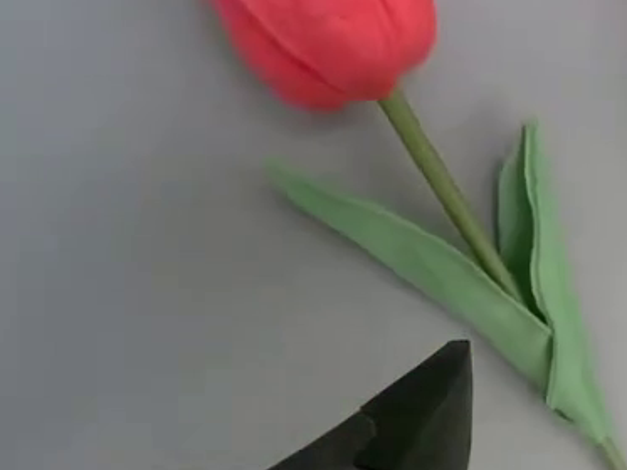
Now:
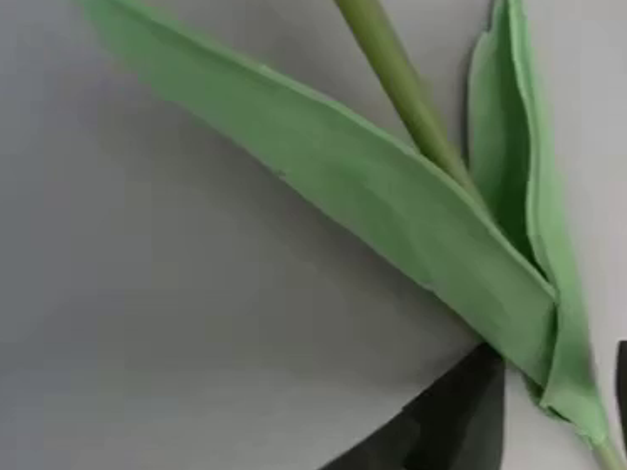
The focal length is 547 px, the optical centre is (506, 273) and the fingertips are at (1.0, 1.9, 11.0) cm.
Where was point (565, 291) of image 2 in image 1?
[559, 328]
